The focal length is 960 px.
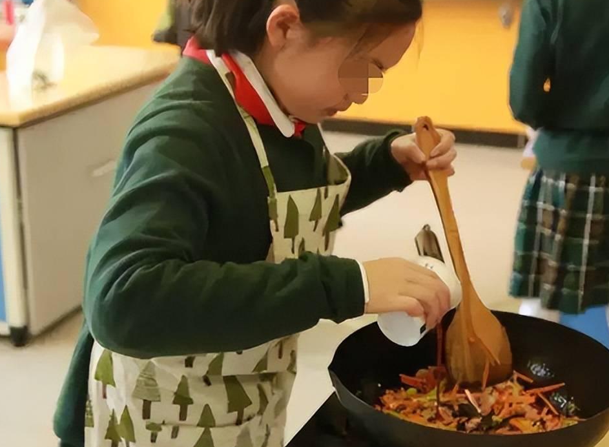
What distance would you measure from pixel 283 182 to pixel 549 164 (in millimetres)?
1052

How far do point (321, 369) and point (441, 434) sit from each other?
1.65m

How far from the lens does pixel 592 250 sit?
1.85m

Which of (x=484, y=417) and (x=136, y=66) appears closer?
(x=484, y=417)

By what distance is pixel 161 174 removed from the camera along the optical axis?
81 cm

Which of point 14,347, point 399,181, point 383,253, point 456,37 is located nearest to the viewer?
point 399,181

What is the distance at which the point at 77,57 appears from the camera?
2.89m

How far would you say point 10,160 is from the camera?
235 cm

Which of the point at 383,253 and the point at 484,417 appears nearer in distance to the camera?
the point at 484,417

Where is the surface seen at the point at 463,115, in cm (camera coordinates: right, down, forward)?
(73, -49, 439)

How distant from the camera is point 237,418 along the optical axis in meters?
1.02

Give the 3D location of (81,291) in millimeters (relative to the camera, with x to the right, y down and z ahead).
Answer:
(-608, 183, 2653)

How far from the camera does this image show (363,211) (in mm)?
3488

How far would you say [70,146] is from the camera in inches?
99.2

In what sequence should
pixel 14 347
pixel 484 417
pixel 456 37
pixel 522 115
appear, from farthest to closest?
pixel 456 37
pixel 14 347
pixel 522 115
pixel 484 417

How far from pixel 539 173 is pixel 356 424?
1228 mm

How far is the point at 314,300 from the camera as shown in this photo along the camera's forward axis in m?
0.77

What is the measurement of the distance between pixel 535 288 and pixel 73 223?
4.12 feet

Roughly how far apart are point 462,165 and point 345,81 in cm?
325

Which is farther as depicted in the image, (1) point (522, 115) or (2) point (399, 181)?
(1) point (522, 115)

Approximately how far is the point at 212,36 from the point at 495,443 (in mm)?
446

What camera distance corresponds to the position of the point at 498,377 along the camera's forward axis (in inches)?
37.7

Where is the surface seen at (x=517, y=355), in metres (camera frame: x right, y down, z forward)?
(0.22, 0.14, 1.00)
